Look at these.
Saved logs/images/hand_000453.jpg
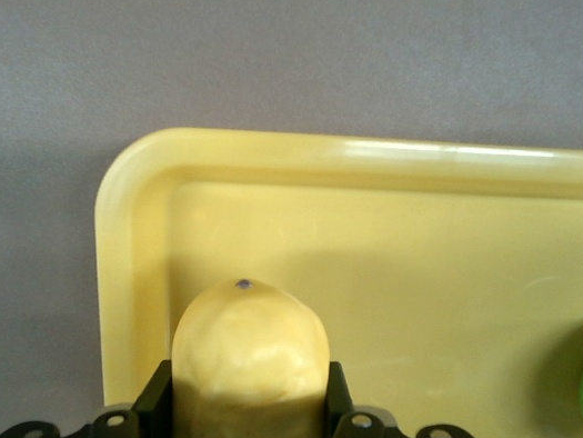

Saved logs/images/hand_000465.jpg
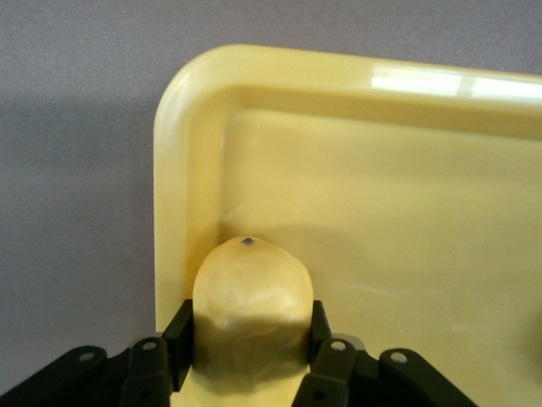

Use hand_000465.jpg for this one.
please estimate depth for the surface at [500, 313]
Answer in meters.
0.179
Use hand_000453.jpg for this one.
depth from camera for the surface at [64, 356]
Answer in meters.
0.205
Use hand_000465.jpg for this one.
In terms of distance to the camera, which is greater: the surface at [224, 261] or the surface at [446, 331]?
surface at [446, 331]
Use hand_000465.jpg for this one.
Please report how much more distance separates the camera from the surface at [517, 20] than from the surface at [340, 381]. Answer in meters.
0.051
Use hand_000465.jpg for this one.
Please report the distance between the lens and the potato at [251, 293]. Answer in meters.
0.129
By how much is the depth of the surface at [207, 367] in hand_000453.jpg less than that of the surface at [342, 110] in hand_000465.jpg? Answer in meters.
0.022
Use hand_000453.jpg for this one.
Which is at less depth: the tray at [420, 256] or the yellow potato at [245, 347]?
yellow potato
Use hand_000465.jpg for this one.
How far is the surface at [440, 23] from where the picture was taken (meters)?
0.142
